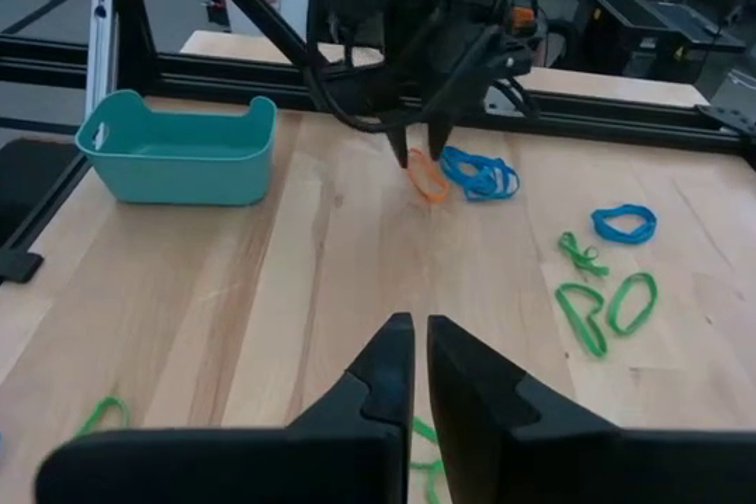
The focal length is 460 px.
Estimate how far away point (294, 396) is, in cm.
29.3
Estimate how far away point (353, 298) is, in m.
0.351
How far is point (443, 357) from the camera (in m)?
0.086
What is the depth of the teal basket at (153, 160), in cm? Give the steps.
Physical size: about 15.2 cm
Edges: (77, 143), (271, 153)
Size in pixels = sqrt((271 - 77)^2 + (153 - 143)^2) = 194 px
Depth = focal length * physical size / size in pixels = 460 * 15.2 / 194 = 36.0 cm
